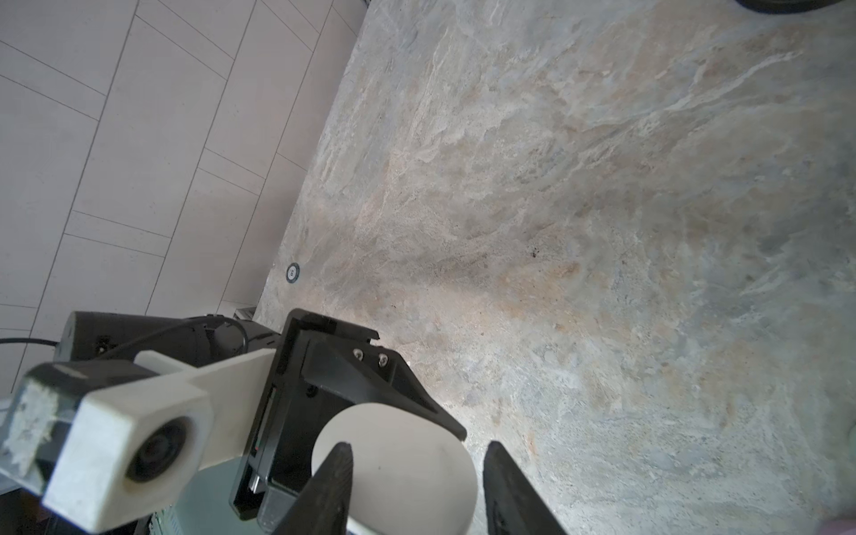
the round white lid at pixel column 402, row 458 distance from fingertips - 0.3 inches
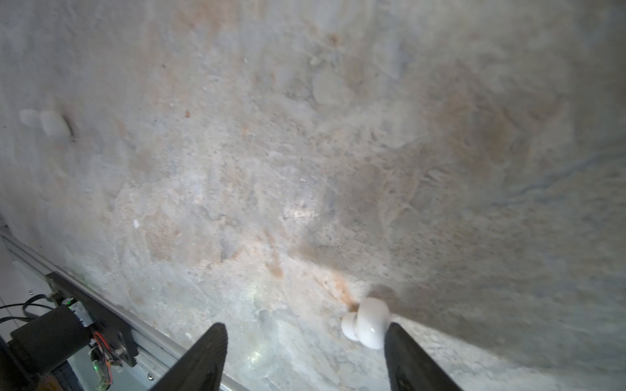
the white earbud distance from fingertips - 1.4 inches
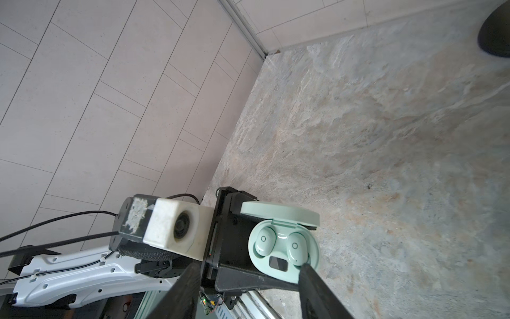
the mint-green charging case at pixel column 284, row 246 distance from fingertips - 2.1 inches
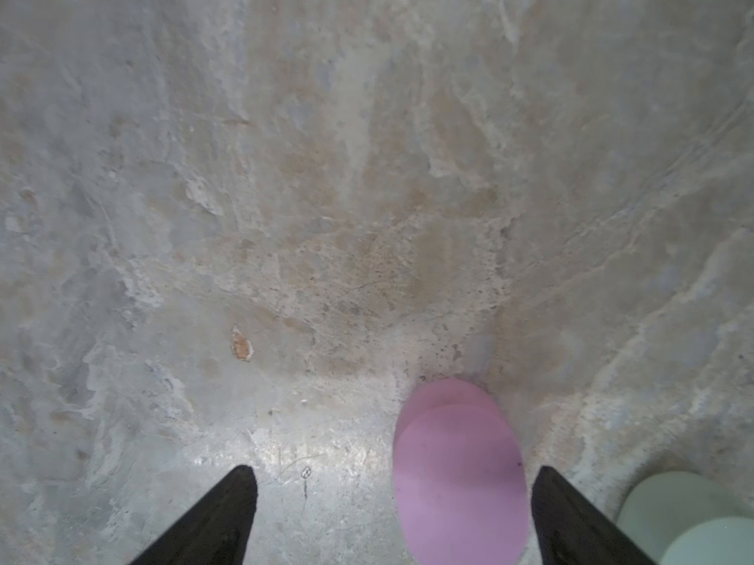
the mint-green charging case at pixel column 692, row 519 distance from fingertips - 3.8 inches
